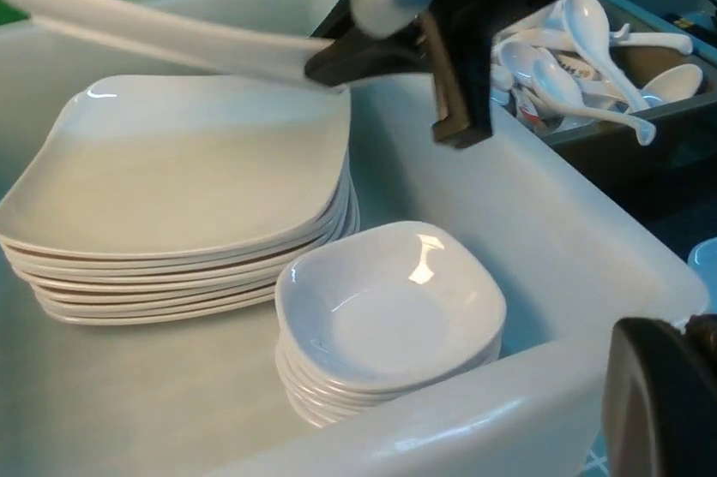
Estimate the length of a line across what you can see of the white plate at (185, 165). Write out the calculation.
Real size ~ 24.4 cm
Edges: (28, 166), (340, 168)
Apparent size = sqrt((340 - 28)**2 + (168 - 166)**2) = 312 px
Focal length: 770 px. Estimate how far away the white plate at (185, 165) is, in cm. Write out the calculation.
Depth = focal length * real size / apparent size = 770 * 24.4 / 312 = 60.2 cm
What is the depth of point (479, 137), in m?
0.356
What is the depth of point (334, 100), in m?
0.638
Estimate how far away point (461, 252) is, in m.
0.489
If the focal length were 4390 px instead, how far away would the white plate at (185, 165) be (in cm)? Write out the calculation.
Depth = focal length * real size / apparent size = 4390 * 24.4 / 312 = 343.3 cm
